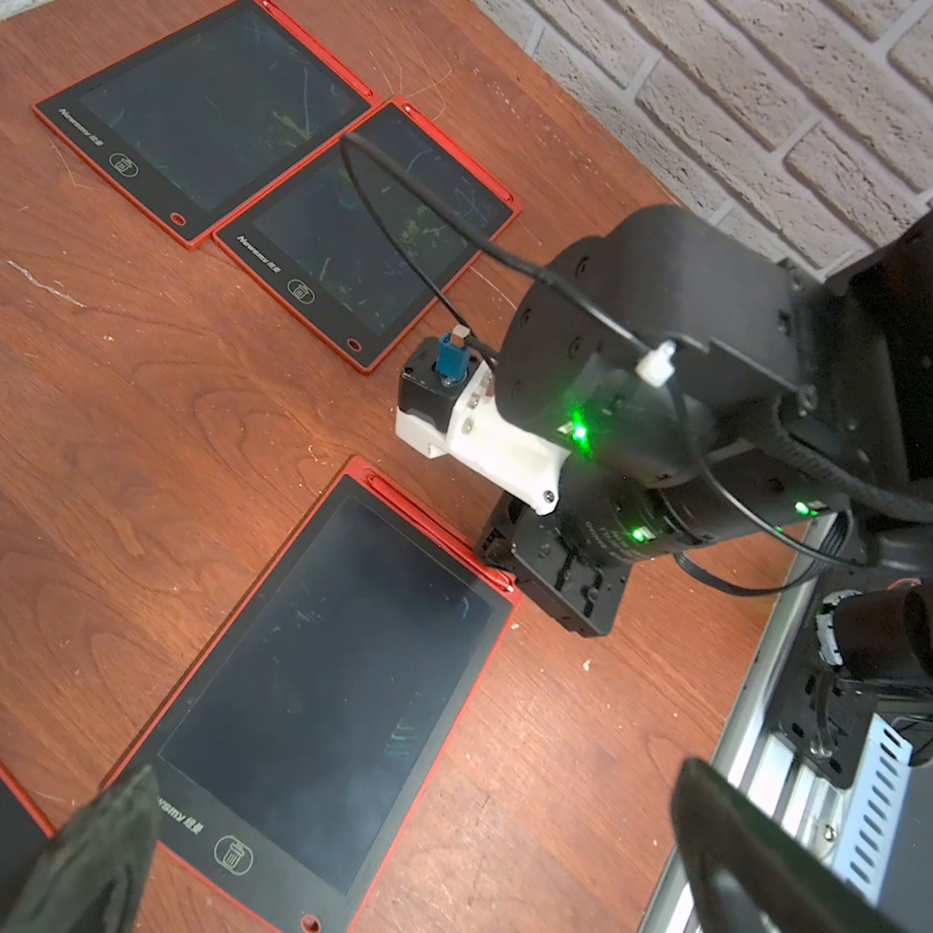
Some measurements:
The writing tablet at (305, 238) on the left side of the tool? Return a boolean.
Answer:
True
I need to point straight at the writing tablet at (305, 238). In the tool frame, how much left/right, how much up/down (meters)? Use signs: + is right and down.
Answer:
-0.086, -0.062
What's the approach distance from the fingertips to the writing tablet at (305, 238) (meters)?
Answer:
0.354
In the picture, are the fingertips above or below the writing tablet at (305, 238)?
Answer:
Below
